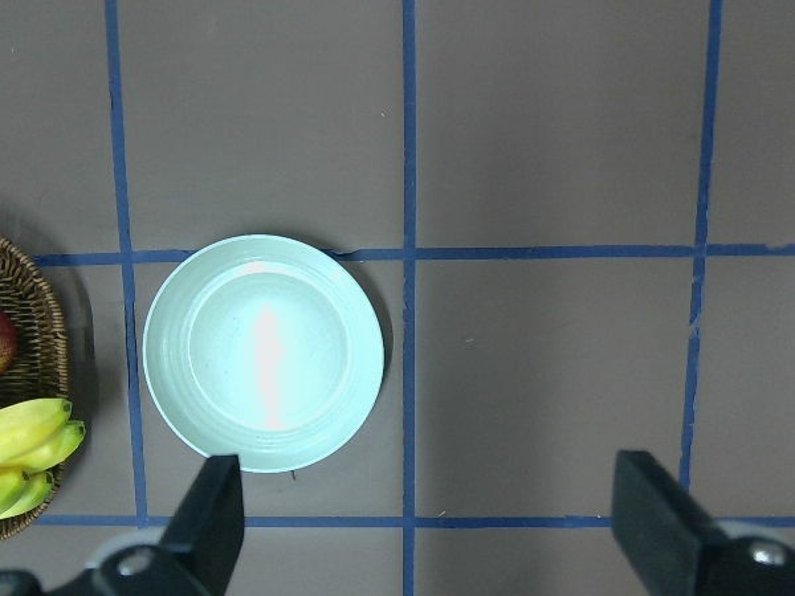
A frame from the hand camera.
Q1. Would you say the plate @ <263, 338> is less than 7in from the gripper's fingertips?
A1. No.

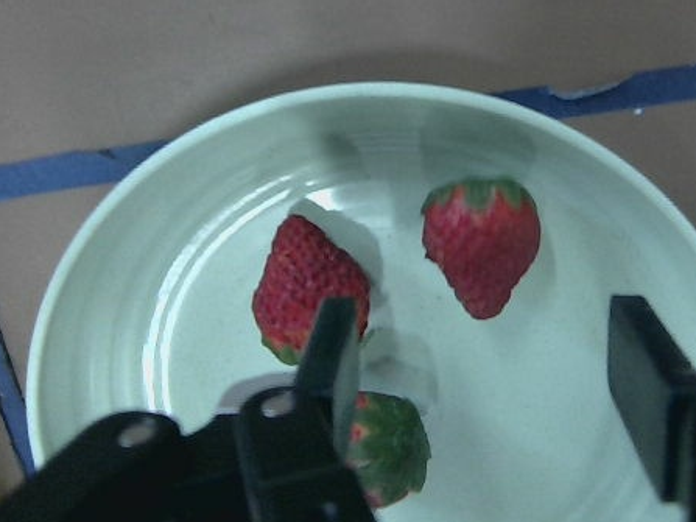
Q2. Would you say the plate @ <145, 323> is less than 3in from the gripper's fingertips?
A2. No.

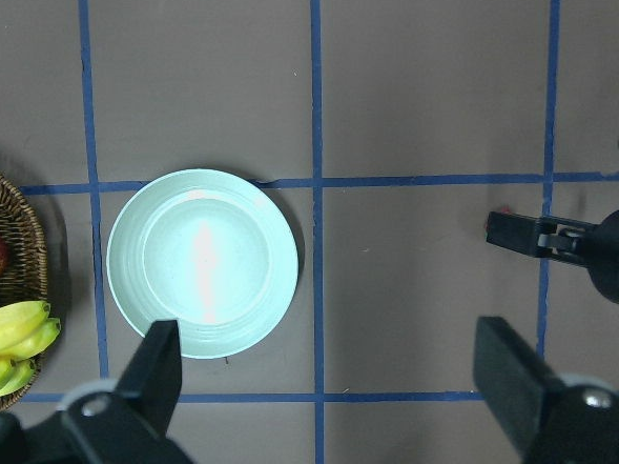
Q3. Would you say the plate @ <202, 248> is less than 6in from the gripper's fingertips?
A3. No.

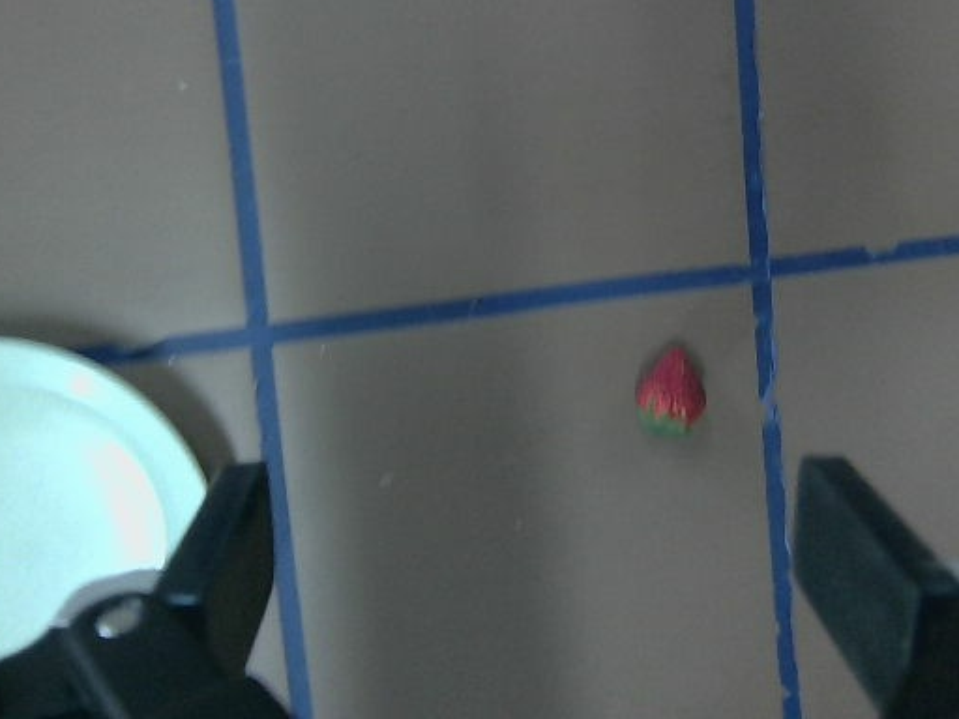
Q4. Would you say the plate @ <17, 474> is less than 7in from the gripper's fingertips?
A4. No.

